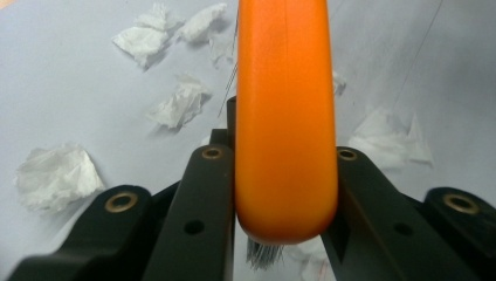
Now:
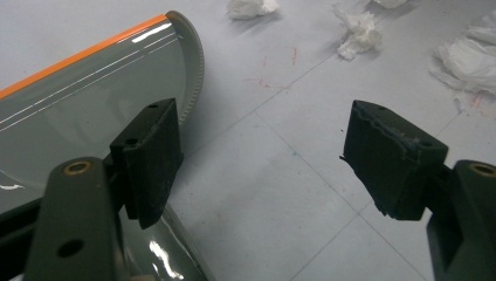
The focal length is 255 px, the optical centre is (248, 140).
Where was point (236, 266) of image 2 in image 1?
out of view
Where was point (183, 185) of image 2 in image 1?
out of view
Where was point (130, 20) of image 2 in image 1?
out of view
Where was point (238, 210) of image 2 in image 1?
out of view
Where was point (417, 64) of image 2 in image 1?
hidden
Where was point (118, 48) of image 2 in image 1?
out of view
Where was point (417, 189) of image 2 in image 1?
on the gripper
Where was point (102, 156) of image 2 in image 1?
out of view
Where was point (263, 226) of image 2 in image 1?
out of view
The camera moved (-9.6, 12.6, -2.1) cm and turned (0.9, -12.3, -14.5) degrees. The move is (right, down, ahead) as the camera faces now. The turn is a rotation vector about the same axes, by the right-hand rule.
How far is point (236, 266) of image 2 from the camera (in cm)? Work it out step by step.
Same point in image 1: out of view, so can't triangulate
Estimated depth ≈ 13.4 cm
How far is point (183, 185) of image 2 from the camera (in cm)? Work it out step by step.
Same point in image 1: out of view, so can't triangulate
Estimated depth ≈ 15.7 cm
